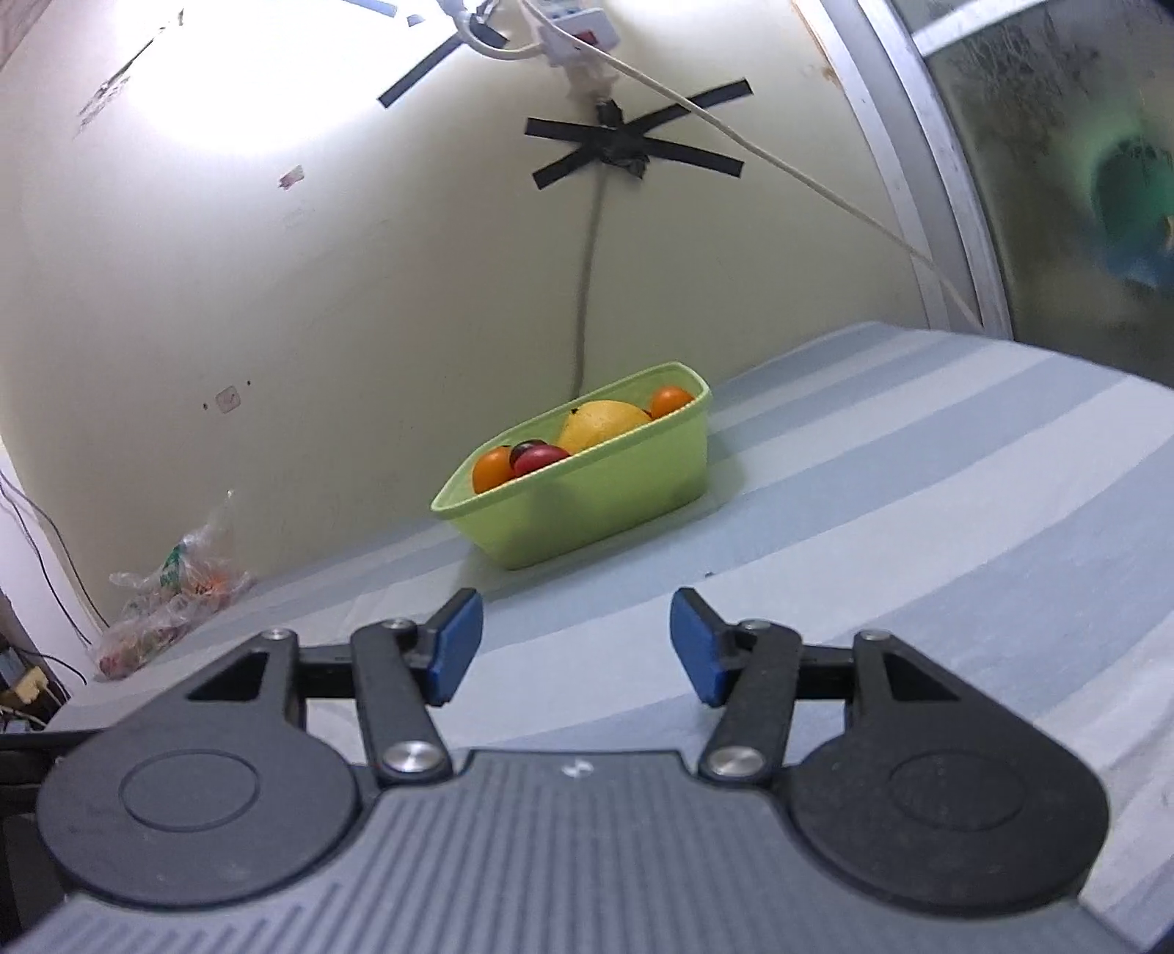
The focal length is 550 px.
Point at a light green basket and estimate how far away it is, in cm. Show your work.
Location: (646, 472)
Opposite edges: (455, 526), (706, 419)
Size in pixels = √((706 - 455)² + (526 - 419)²) = 273 px
Physical size ≈ 14.8 cm
Depth = focal length · physical size / size in pixels = 550 · 14.8 / 273 = 29.8 cm
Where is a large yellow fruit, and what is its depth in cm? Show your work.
Location: (596, 422)
Opposite edges: (558, 438), (634, 405)
Size in pixels = √((634 - 558)² + (438 - 405)²) = 83 px
Physical size ≈ 4.8 cm
Depth = focal length · physical size / size in pixels = 550 · 4.8 / 83 = 31.8 cm
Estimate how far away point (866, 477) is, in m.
0.23
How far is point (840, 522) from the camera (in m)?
0.21
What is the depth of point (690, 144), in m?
0.44
